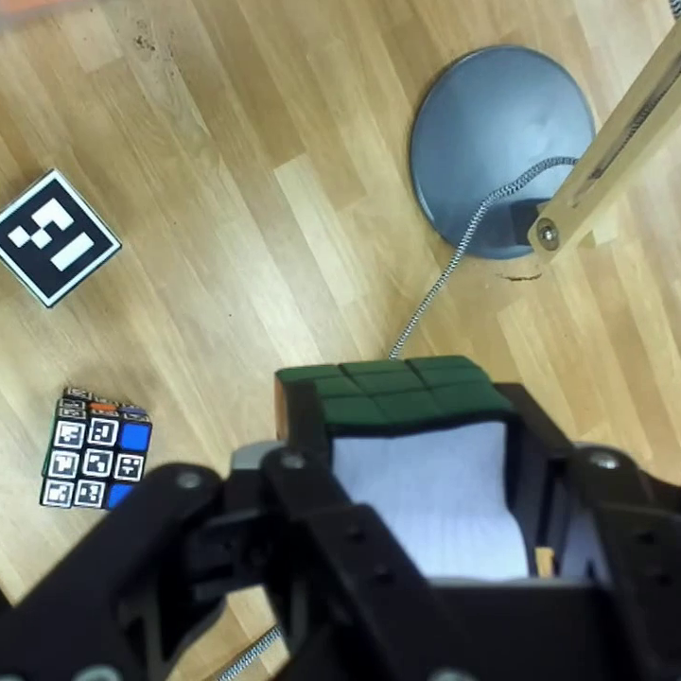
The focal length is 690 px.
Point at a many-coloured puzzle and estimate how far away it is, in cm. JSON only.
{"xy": [99, 427], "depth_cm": 40.2}
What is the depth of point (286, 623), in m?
0.12
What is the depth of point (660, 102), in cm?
34.0
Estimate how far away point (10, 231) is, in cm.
37.3
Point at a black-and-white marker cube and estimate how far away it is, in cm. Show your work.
Location: (49, 237)
Endpoints: (16, 198), (83, 279)
Apparent size = sqrt((83 - 16)**2 + (279 - 198)**2) = 105 px
Physical size ~ 5.5 cm
Depth = focal length * physical size / apparent size = 690 * 5.5 / 105 = 36.1 cm
